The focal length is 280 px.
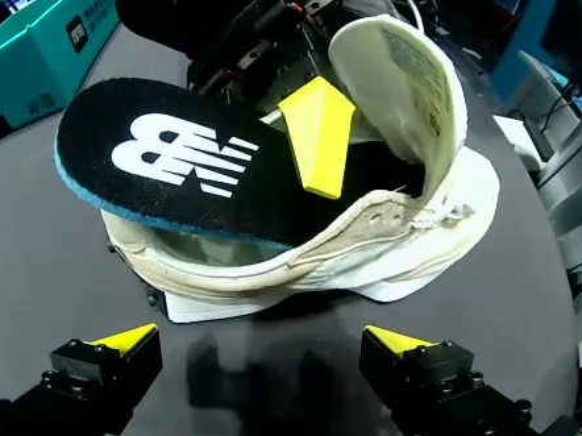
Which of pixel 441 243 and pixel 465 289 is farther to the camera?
pixel 465 289

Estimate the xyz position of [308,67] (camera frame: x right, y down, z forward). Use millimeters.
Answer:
(8, -60, 100)

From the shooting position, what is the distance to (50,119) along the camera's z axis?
260 mm

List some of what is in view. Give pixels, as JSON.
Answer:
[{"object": "insole", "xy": [186, 161]}]

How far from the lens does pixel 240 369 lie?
16.5 centimetres

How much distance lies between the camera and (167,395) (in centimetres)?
15.0

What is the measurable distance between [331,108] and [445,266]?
14.3 centimetres

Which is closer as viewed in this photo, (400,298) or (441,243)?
(441,243)

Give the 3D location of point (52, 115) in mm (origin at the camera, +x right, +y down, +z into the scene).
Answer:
(-332, -152, 264)

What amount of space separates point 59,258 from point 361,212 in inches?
9.72

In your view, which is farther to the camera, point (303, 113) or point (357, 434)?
point (357, 434)

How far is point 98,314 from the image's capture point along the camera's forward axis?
0.552 ft

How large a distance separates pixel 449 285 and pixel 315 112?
0.19 metres

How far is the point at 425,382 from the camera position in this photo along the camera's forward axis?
0.213ft

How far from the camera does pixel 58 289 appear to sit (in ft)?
0.56

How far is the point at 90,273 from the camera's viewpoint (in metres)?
0.18

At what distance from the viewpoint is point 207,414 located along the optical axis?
0.483 feet

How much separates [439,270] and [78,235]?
0.29 m
